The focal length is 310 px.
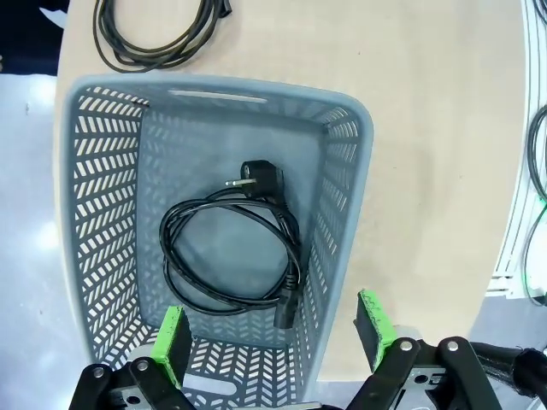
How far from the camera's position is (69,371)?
4.928 feet

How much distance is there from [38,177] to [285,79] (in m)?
1.463

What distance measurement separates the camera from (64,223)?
204mm

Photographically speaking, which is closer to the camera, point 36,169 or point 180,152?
point 180,152

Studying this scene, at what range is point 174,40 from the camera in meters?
0.275

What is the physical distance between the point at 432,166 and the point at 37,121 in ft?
5.192

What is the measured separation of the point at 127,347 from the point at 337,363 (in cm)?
27.5

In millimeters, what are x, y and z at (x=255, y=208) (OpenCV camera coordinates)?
(-25, -13, 325)

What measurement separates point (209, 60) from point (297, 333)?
31.3cm

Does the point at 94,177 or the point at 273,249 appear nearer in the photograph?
the point at 94,177

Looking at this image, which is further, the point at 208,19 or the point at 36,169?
the point at 36,169

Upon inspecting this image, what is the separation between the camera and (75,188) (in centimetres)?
20.9

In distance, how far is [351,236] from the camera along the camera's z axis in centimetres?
20.6

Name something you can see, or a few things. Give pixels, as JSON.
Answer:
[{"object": "table cable", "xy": [155, 32]}]

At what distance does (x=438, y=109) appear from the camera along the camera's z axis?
0.294 m

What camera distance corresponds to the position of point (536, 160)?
0.444 m

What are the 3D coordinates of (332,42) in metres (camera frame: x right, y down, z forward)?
(0.054, -0.183, 0.276)

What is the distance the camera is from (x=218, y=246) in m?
0.339
